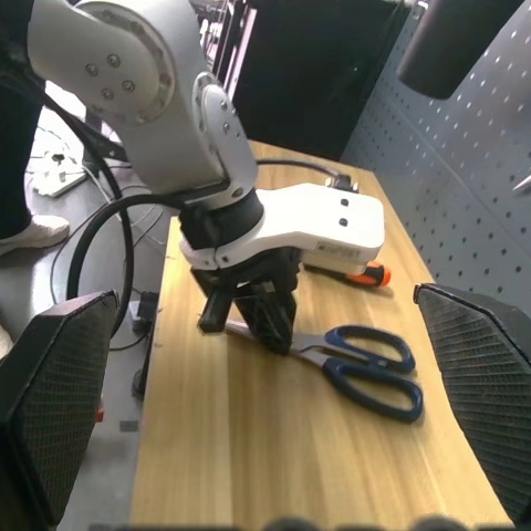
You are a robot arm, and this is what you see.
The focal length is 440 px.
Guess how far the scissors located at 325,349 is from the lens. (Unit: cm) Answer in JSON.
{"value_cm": 33.3}

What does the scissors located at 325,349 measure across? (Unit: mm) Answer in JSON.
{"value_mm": 93}

